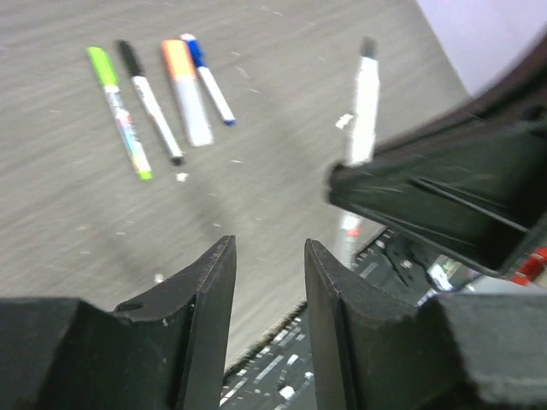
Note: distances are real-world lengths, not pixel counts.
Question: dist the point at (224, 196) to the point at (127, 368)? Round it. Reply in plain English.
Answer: Straight-line distance, the point at (224, 196) to the point at (127, 368): 32 cm.

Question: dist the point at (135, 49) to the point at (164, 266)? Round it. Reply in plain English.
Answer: Straight-line distance, the point at (135, 49) to the point at (164, 266): 23 cm.

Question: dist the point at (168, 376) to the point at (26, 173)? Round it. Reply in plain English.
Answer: Straight-line distance, the point at (168, 376) to the point at (26, 173): 31 cm.

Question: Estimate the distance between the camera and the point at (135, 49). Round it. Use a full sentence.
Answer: From the lens, the point at (135, 49) is about 36 cm away.

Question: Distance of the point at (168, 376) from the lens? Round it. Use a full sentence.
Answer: From the viewpoint of this photo, the point at (168, 376) is 6 cm away.

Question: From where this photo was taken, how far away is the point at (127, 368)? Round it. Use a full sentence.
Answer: The point at (127, 368) appears at a camera distance of 5 cm.

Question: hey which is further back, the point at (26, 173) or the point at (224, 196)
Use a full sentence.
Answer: Of the point at (26, 173) and the point at (224, 196), the one with the larger depth is the point at (224, 196).

